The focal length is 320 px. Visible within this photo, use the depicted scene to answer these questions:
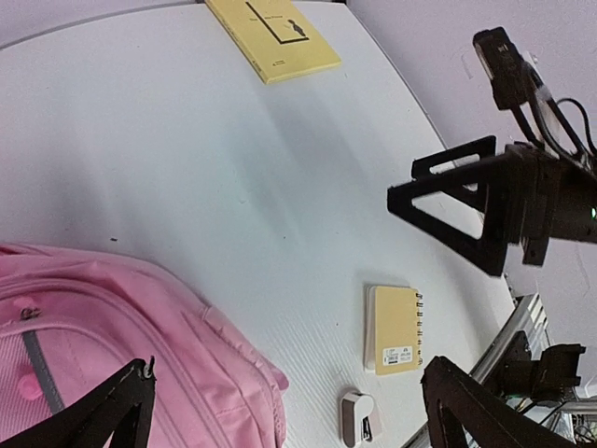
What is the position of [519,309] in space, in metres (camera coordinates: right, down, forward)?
(0.438, 0.173, 0.482)

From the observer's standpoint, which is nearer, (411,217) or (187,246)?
(411,217)

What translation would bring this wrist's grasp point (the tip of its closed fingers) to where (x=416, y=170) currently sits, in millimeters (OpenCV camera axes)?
(106, -93, 157)

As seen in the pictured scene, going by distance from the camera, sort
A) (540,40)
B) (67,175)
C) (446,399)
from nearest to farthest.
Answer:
(446,399) → (67,175) → (540,40)

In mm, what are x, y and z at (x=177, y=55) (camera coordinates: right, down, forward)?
(-149, -217, 367)

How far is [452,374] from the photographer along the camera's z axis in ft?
0.253

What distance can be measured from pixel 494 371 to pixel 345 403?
0.290 metres

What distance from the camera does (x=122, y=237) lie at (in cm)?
28.1

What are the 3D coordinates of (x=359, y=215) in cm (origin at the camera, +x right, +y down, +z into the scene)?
(8.8, -0.5, 39.7)

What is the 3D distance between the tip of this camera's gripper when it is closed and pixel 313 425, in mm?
263

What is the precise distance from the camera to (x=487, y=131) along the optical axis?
0.472 m

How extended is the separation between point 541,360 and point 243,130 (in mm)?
532

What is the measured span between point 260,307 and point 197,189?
13.9 centimetres

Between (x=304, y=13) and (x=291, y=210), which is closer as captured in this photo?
(x=291, y=210)

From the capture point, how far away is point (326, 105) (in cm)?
43.5

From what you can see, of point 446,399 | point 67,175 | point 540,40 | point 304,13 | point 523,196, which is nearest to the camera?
point 446,399

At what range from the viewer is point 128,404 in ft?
0.243

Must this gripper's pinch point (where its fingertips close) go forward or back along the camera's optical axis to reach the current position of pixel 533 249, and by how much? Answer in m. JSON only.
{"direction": "forward", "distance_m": 0.054}

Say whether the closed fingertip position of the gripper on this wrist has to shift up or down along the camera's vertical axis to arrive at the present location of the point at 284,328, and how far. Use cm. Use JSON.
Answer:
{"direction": "down", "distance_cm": 6.0}

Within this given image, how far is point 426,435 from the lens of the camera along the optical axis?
1.097 ft

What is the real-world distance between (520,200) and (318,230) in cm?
24.5

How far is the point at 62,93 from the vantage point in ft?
0.960

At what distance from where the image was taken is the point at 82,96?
0.302m

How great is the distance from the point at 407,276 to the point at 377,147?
0.189 metres

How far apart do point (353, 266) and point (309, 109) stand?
21.7 centimetres

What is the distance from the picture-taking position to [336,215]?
383 mm

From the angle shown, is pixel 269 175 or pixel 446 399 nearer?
pixel 446 399
